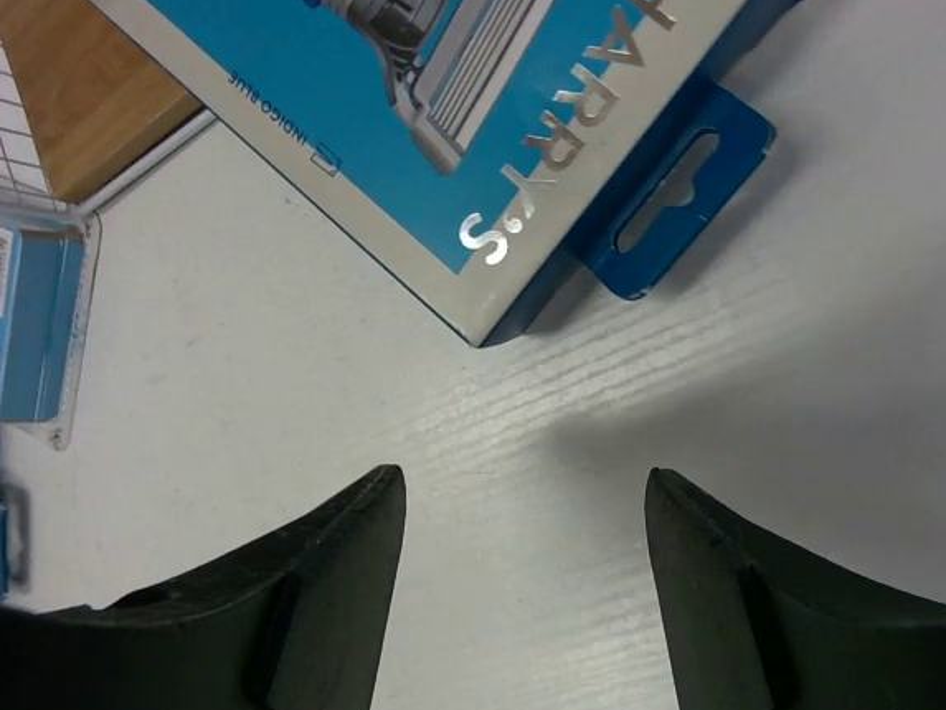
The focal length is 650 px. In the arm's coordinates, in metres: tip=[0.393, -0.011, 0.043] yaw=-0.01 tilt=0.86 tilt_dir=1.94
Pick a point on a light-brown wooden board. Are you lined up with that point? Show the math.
Light-brown wooden board: pixel (101, 103)
Going straight down, the gripper lands at: (567, 445)
Gap right in the image ≈ -0.171 m
Gap up in the image ≈ 0.113 m
Image right, in the arm's axes = (cos(yaw), sin(yaw)) = (cos(-0.01), sin(-0.01)) = (1.000, -0.010)
Image up, in the arm's axes = (-sin(yaw), cos(yaw)) = (0.010, 1.000)
Move = gap right × image right + gap up × image up = -0.171 × (1.000, -0.010) + 0.113 × (0.010, 1.000) = (-0.170, 0.115) m
Goal = tip + move = (0.393, -0.011) + (-0.170, 0.115) = (0.223, 0.104) m
Distance to move = √((-0.170)² + 0.115²) = 0.205 m
Lined up (within 0.02 m)? 0.205 ≥ 0.02, so no
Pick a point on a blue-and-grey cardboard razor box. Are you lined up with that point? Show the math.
Blue-and-grey cardboard razor box: pixel (489, 139)
Going straight down, the gripper lands at: (567, 445)
Gap right in the image ≈ -0.007 m
Gap up in the image ≈ 0.076 m
Image right, in the arm's axes = (cos(yaw), sin(yaw)) = (cos(-0.01), sin(-0.01)) = (1.000, -0.010)
Image up, in the arm's axes = (-sin(yaw), cos(yaw)) = (0.010, 1.000)
Move = gap right × image right + gap up × image up = -0.007 × (1.000, -0.010) + 0.076 × (0.010, 1.000) = (-0.006, 0.076) m
Goal = tip + move = (0.393, -0.011) + (-0.006, 0.076) = (0.387, 0.065) m
Distance to move = √((-0.006)² + 0.076²) = 0.076 m
Lined up (within 0.02 m)? 0.076 ≥ 0.02, so no
